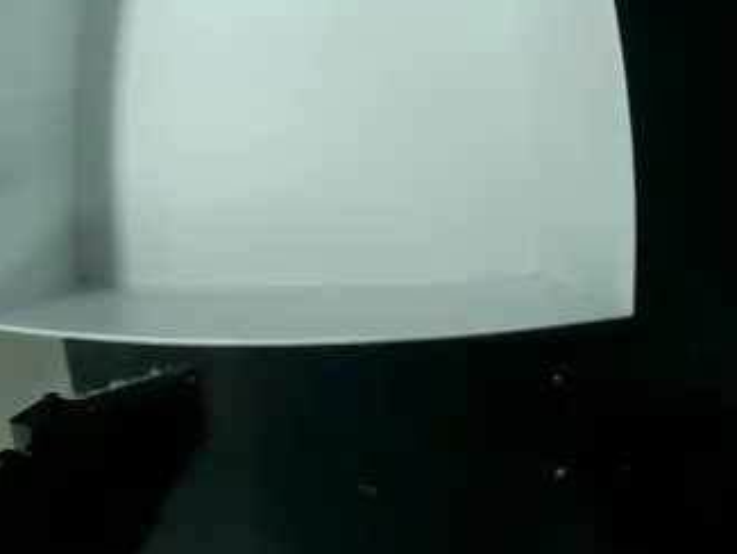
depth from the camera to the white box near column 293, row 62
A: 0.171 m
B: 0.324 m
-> B
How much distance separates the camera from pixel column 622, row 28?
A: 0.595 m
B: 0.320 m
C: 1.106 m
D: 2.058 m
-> B
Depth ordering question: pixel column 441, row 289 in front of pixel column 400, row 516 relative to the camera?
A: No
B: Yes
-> B
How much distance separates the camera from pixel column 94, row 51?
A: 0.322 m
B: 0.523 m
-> A
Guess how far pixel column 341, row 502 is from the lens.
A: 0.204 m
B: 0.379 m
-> B
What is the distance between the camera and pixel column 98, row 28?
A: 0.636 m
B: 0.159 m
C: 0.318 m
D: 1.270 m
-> C
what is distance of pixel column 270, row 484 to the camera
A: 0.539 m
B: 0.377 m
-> B
